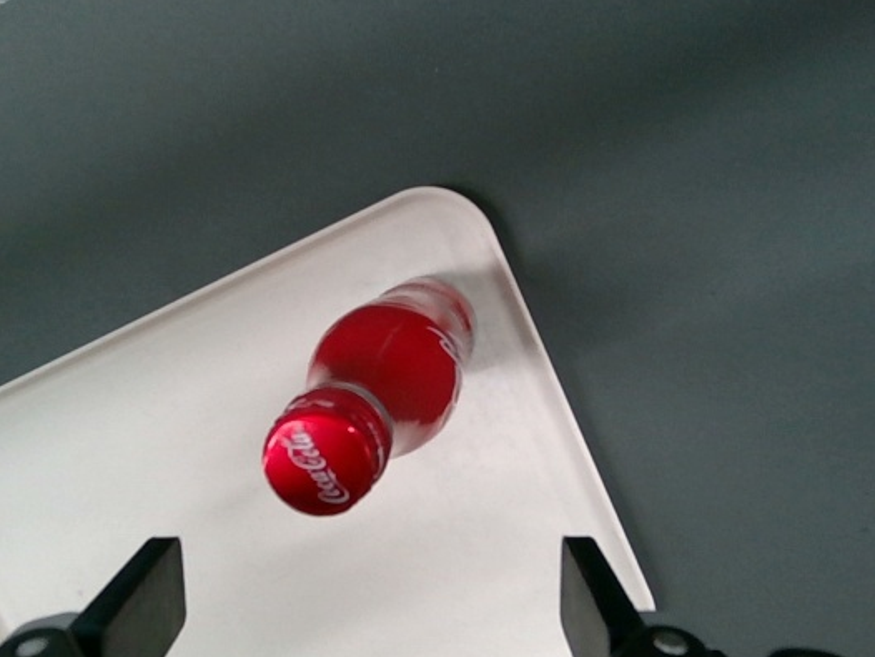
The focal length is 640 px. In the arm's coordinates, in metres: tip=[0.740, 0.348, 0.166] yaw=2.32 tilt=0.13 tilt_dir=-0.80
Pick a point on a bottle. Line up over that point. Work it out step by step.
Bottle: at (373, 396)
Where the gripper would land: (433, 391)
Offset right in the image ≈ -0.002 m
Offset up in the image ≈ 0.032 m
Image right, in the arm's axes = (cos(yaw), sin(yaw)) = (cos(2.32), sin(2.32)) = (-0.681, 0.732)
Image up, in the arm's axes = (-sin(yaw), cos(yaw)) = (-0.732, -0.681)
Move = offset right * image right + offset up * image up = -0.002 * (-0.681, 0.732) + 0.032 * (-0.732, -0.681) = (-0.022, -0.023) m
Target = tip + move = (0.740, 0.348) + (-0.022, -0.023) = (0.718, 0.325) m
Distance to move = sqrt((-0.022)^2 + (-0.023)^2) = 0.032 m
Lined up before moving (within 0.02 m)? 0.032 >= 0.02, so no
